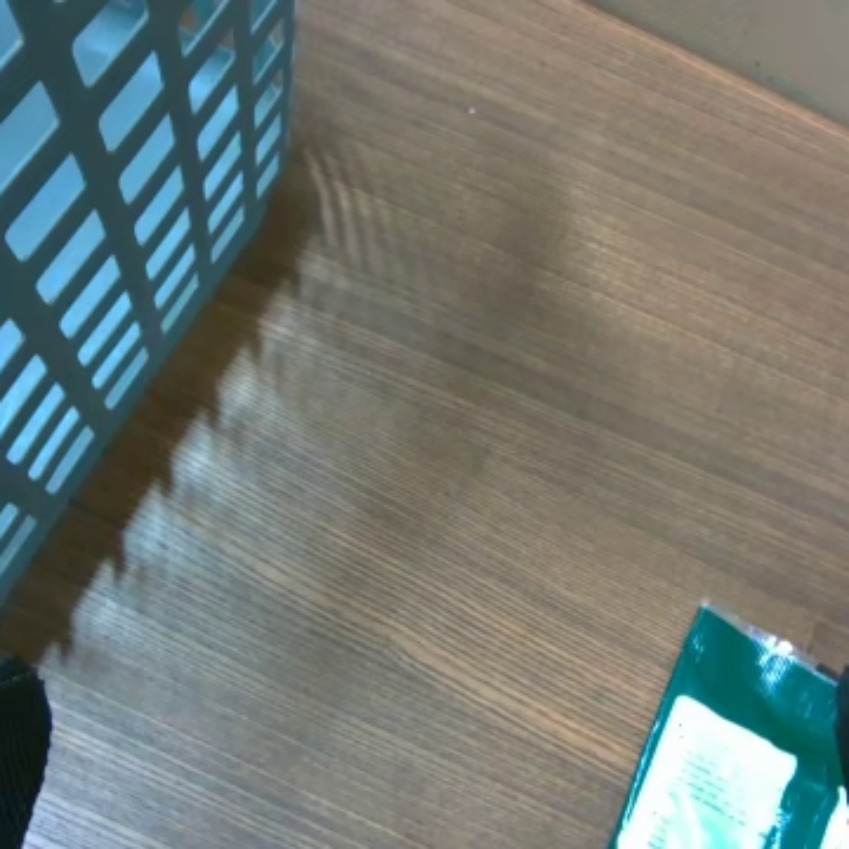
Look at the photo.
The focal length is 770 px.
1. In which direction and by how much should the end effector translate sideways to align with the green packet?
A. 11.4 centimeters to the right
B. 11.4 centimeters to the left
A.
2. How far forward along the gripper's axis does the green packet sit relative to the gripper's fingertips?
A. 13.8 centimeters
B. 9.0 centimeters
A.
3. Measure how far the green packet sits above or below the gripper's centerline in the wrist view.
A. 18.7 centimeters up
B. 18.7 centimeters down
B.
